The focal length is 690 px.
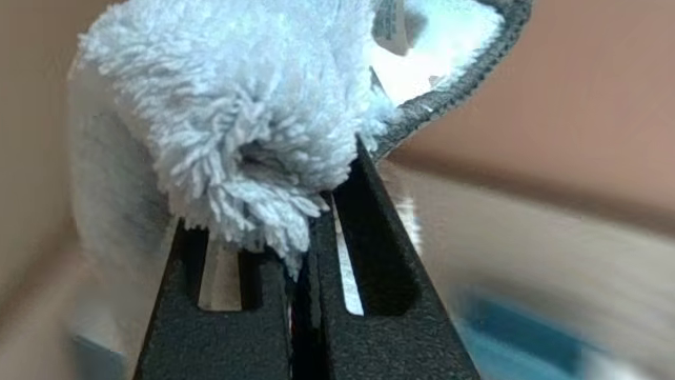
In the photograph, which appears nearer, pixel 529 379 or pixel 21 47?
pixel 21 47

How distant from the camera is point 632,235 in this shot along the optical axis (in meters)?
0.54

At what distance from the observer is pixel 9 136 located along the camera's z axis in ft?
1.28

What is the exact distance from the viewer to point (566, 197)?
557 mm

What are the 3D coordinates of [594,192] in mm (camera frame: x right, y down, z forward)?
(185, 0, 546)

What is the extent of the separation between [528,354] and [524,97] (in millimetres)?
216

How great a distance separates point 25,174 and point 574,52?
0.37 m

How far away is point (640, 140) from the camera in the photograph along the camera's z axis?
50.6cm

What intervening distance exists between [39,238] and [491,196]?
0.34 m

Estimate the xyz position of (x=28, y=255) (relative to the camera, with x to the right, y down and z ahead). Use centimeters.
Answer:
(-21.2, 4.6, 44.6)

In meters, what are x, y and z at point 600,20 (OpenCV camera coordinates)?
(0.161, -0.107, 0.453)

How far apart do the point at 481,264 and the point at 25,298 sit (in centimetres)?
36.3

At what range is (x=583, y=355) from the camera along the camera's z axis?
58.8 cm

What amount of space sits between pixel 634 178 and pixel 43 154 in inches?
16.25

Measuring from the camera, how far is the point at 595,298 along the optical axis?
1.926 ft

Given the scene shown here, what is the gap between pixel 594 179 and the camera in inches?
21.21

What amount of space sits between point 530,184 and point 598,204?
0.161 feet

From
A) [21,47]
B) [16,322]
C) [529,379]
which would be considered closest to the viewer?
[21,47]

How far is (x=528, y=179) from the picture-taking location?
1.826 ft

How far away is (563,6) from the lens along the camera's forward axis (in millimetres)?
452

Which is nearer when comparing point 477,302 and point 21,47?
point 21,47

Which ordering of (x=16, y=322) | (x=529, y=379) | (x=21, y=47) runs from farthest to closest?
(x=529, y=379)
(x=16, y=322)
(x=21, y=47)

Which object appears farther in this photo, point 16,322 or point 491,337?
point 491,337
